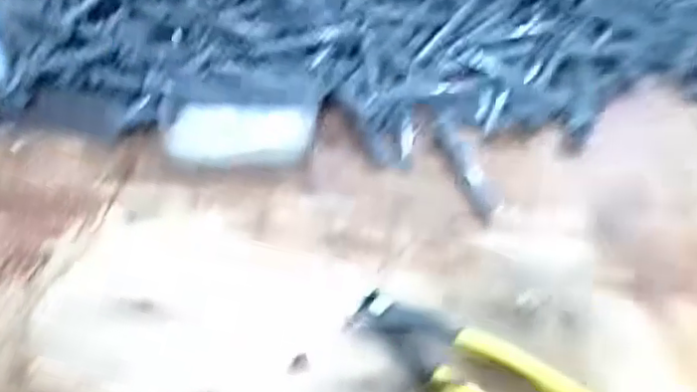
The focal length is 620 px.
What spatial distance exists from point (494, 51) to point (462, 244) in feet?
0.75

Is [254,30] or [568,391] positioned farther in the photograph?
[254,30]

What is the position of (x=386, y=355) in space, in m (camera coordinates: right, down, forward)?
(0.021, 0.094, 0.373)

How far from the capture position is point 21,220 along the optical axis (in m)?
0.43

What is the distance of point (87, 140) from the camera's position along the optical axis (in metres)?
0.48

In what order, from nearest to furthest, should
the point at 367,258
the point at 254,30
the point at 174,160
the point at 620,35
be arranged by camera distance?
the point at 367,258
the point at 174,160
the point at 254,30
the point at 620,35

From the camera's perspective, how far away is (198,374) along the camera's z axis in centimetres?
35.1

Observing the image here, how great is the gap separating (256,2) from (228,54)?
0.07 metres

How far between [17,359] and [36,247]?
0.291ft

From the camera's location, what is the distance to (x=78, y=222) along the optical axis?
42.8cm

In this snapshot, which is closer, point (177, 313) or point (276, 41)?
point (177, 313)

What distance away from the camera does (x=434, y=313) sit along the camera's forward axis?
15.64 inches

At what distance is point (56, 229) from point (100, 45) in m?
0.16

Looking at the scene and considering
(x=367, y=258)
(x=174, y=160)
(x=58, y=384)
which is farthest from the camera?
(x=174, y=160)

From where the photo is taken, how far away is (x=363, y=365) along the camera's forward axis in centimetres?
36.8

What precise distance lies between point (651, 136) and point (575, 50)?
0.10m

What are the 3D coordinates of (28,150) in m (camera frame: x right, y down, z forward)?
(-0.259, -0.036, 0.474)

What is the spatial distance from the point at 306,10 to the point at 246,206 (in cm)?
20.6

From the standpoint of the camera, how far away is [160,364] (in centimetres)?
35.4

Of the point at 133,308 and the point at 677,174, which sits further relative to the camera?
the point at 677,174

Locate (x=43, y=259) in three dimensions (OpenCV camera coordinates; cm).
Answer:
(-20.9, 4.4, 40.4)

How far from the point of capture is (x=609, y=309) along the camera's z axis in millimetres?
415

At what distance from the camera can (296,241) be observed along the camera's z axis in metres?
0.43
